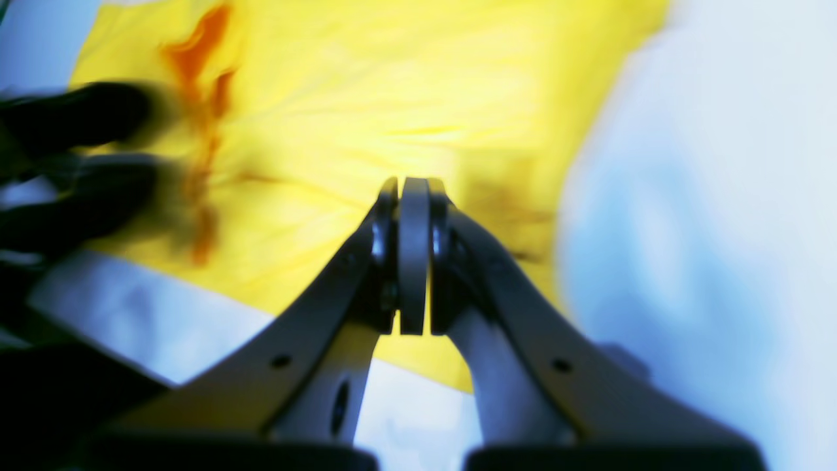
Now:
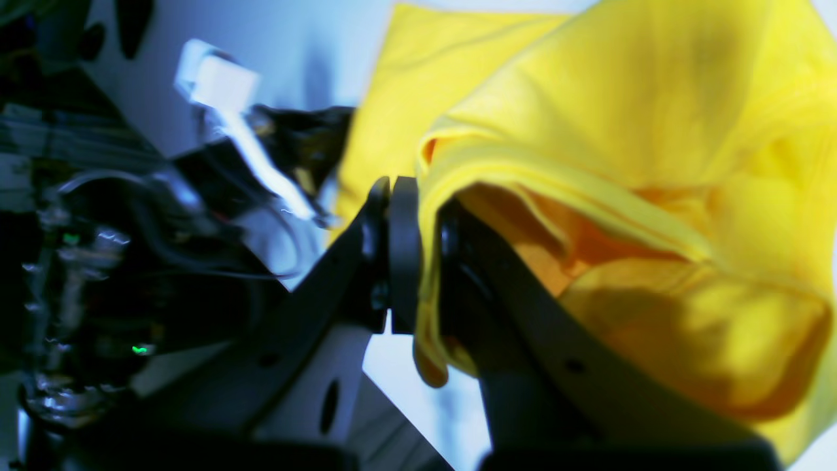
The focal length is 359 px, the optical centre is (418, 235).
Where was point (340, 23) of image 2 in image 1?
[70, 47]
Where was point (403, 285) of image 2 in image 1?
on the gripper
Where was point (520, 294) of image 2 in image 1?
on the gripper
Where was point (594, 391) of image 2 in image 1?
on the gripper
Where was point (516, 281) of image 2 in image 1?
on the gripper
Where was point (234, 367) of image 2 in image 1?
on the gripper
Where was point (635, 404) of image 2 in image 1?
on the gripper
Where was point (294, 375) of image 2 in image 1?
on the gripper
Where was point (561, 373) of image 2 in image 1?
on the gripper
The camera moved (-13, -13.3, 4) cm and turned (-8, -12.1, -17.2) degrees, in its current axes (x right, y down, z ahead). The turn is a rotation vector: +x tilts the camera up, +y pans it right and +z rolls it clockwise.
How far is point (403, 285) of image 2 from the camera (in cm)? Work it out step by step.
Same point in image 1: it moves with the camera, so can't triangulate
Estimated depth ≈ 9.1 cm
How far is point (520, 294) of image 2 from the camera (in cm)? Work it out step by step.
Same point in image 1: it moves with the camera, so can't triangulate
Estimated depth ≈ 7.1 cm
